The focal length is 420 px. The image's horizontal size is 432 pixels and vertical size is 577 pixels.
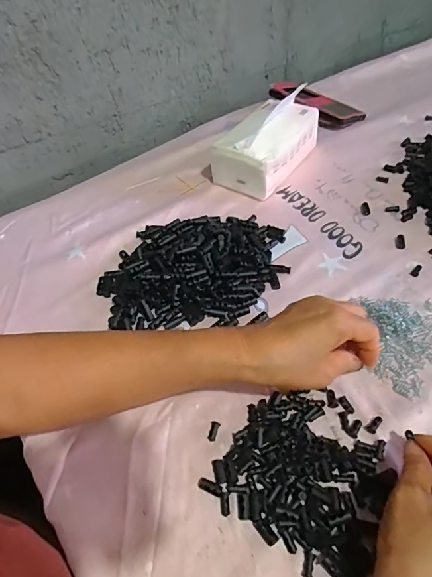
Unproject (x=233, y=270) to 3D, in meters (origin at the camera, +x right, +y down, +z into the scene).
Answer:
(0.020, -0.020, 0.477)

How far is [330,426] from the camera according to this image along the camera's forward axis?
14.69 inches

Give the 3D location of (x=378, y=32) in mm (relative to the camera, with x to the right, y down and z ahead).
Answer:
(412, -648, 1055)

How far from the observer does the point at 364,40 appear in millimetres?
1054

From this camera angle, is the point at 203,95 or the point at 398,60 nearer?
the point at 398,60

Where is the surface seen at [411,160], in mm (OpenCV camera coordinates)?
(289, -190, 615)

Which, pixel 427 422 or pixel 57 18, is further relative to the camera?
pixel 57 18

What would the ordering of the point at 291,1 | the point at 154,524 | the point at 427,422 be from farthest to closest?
the point at 291,1 → the point at 427,422 → the point at 154,524

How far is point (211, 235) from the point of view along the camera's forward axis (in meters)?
0.504

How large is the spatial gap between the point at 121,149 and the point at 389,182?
57.8 centimetres

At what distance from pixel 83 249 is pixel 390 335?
37.7 cm

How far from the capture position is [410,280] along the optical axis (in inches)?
18.72

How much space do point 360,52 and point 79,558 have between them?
3.973 ft

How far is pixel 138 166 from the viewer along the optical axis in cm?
64.5

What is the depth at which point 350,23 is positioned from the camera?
3.273 ft

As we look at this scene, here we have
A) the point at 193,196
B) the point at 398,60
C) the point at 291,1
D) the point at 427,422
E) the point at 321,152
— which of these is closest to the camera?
the point at 427,422

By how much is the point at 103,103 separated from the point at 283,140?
455mm

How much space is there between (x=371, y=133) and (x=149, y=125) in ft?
1.540

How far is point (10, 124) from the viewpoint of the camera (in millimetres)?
764

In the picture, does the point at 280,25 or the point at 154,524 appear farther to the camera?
the point at 280,25

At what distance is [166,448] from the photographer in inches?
14.49

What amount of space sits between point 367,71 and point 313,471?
0.761m

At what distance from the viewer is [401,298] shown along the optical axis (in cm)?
45.8
